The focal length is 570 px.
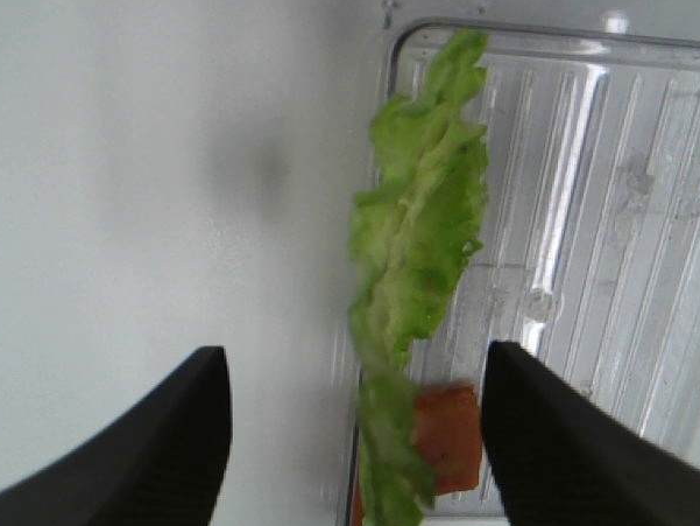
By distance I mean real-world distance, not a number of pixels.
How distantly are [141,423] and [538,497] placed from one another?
6.3cm

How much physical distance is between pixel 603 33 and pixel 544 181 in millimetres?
46

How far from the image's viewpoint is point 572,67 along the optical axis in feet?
0.56

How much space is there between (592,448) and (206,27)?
0.14 m

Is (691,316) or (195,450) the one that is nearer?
(195,450)

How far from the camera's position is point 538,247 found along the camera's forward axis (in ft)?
0.62

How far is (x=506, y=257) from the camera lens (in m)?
0.19

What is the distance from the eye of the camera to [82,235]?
6.97 inches

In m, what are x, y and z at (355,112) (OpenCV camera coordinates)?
(0.002, -0.045, 0.169)

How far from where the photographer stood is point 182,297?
7.38 inches

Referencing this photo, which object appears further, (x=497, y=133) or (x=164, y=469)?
(x=497, y=133)

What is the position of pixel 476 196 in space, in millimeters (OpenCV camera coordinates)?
(39, -20, 174)

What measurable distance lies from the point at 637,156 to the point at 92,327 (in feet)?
0.60

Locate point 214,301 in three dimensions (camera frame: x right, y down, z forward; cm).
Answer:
(-4.4, 1.2, 18.9)

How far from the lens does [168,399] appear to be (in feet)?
0.31

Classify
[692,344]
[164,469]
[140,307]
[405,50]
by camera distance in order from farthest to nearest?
[692,344]
[140,307]
[405,50]
[164,469]

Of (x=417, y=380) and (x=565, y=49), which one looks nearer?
(x=565, y=49)

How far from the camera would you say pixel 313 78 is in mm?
165

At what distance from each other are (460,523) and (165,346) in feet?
0.44

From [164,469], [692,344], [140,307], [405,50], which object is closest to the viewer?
[164,469]

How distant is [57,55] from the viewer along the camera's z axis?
0.16 m

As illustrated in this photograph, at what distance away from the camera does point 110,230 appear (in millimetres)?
177

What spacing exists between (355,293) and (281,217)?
36 mm
